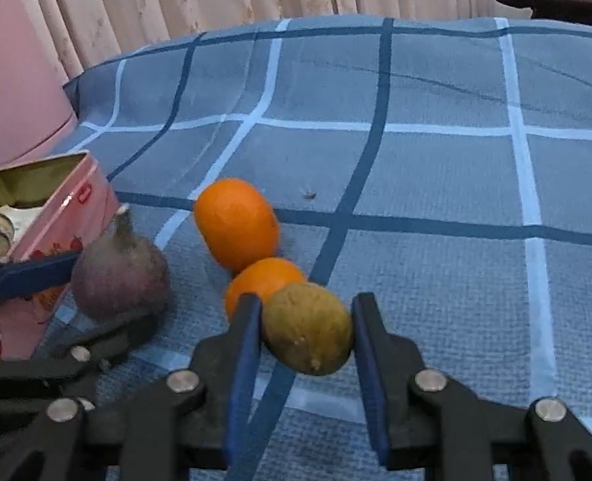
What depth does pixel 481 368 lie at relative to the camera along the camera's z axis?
0.14 m

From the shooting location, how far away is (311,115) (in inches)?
12.24

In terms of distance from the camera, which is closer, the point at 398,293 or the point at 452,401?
the point at 452,401

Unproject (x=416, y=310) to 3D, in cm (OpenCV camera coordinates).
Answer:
(5.2, 3.1, 16.9)

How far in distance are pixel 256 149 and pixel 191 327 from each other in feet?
0.50

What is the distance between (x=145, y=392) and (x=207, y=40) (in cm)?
39.5

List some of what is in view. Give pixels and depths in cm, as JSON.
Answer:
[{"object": "small brown-yellow fruit", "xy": [309, 328], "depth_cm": 10.8}, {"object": "purple fruit", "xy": [120, 274], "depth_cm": 16.5}]

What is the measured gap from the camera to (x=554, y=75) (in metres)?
0.24

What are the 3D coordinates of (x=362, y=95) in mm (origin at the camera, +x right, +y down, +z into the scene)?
(53, -116, 305)

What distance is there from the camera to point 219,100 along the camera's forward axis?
1.161 ft

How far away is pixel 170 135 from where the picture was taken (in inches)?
13.83

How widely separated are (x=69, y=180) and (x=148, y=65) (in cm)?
23.5

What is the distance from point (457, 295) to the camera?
16.8 centimetres

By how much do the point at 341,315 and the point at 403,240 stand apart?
0.10 metres

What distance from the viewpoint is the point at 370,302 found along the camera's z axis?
0.378 feet

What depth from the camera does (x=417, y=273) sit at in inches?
7.21

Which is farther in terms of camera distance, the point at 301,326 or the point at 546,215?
the point at 546,215
